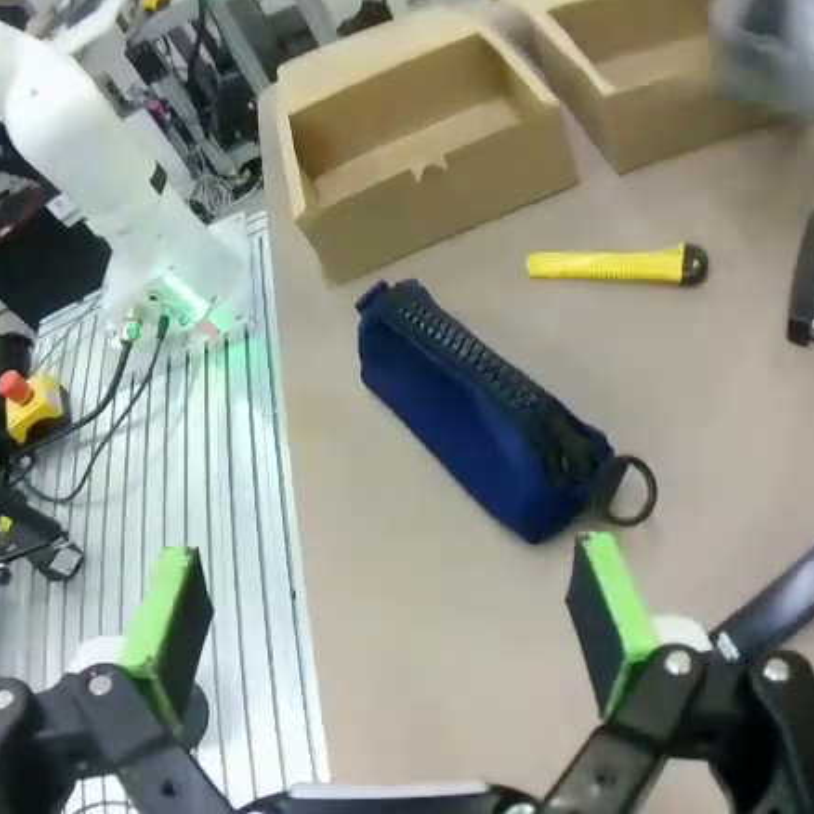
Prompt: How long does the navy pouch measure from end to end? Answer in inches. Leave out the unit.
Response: 8.6

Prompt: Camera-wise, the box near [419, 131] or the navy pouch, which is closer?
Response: navy pouch

